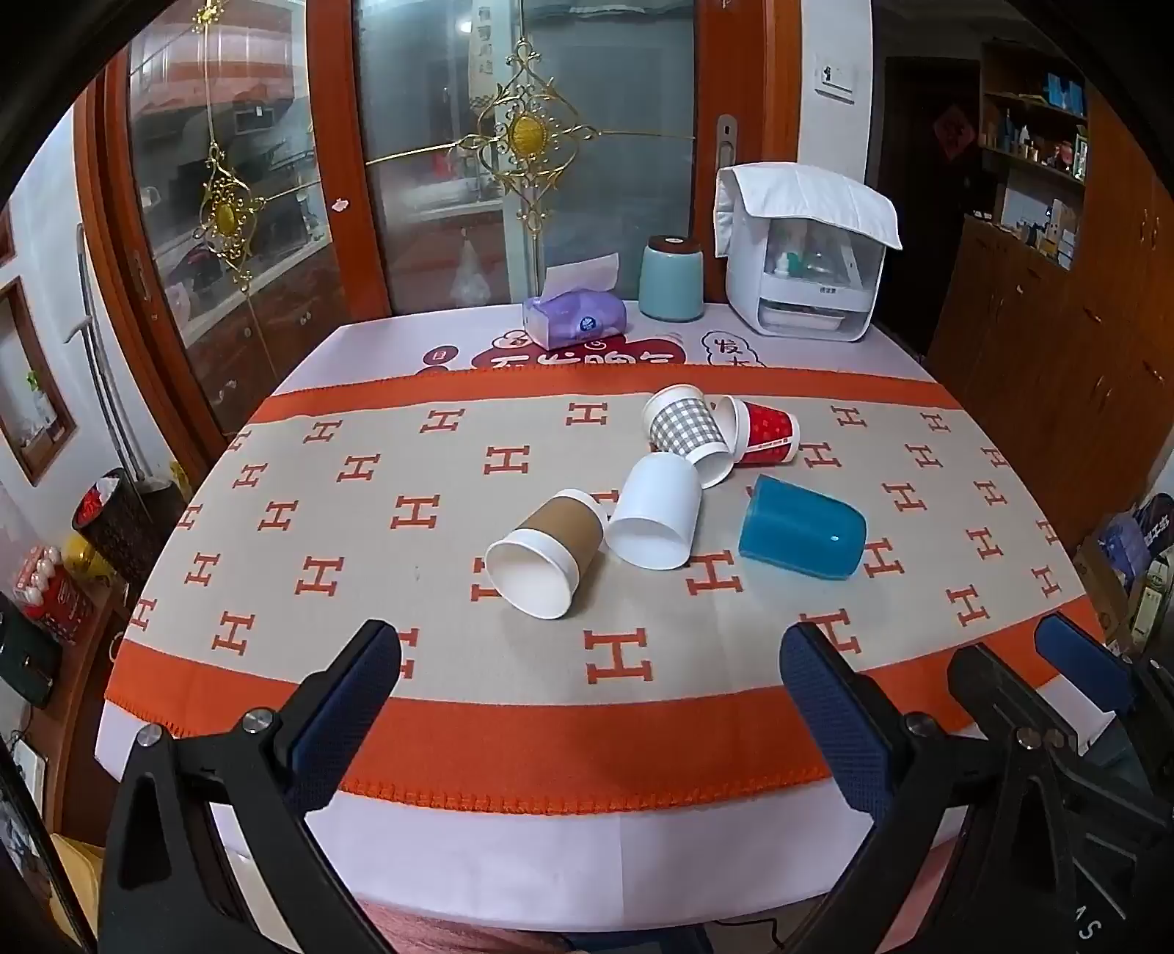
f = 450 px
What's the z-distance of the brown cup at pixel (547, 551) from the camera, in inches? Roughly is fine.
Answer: Depth: 12 inches.
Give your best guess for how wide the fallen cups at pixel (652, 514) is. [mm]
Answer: That'd be about 65 millimeters.
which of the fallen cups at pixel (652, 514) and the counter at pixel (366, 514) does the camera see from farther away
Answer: It's the counter.
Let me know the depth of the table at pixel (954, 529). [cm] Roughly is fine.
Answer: Looks like 38 centimeters.
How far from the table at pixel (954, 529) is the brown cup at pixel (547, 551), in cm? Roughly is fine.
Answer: Approximately 44 centimeters.
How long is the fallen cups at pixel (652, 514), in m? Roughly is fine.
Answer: Roughly 0.10 meters at its longest.
